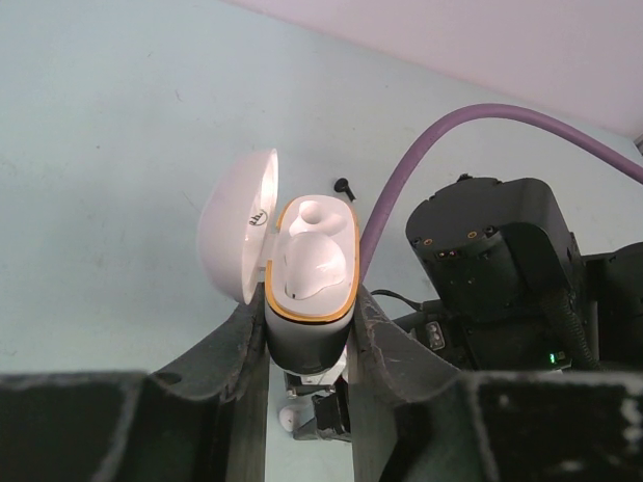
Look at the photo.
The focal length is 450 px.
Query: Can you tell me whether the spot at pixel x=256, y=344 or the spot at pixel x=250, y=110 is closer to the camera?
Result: The spot at pixel x=256, y=344.
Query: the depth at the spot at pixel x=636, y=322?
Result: About 20.5 cm.
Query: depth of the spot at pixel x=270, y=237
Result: About 11.4 cm.
